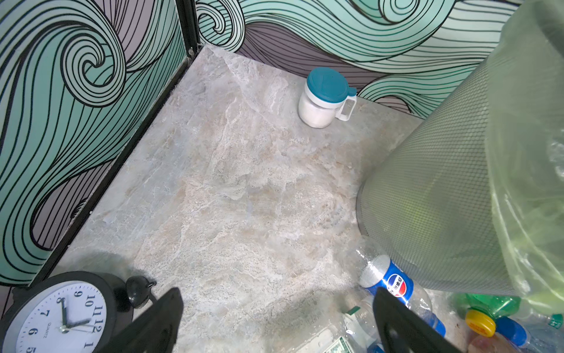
Input: If this were one lens of a stereo pair, which would show the smaller disparity between left and right images: the clock or the teal lid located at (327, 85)?
Output: The teal lid.
Input: Suppose someone exchanges the positions of the teal lid and the clock; where would the clock sit relative to the teal lid in the photo, left or right?
Output: Right.
Input: Would a block dropped immediately to the image-left of the teal lid crowd the space between the teal lid and the clock?
Output: Yes.
Input: Ranked by vertical place in the image, with rank 1 nearest the top edge, which of the clock or the teal lid has the higher-numbered rank?
Output: The clock.
Input: At a constant speed, which of the clock or the teal lid would the camera reach later if heading straight for it?
Output: The teal lid.
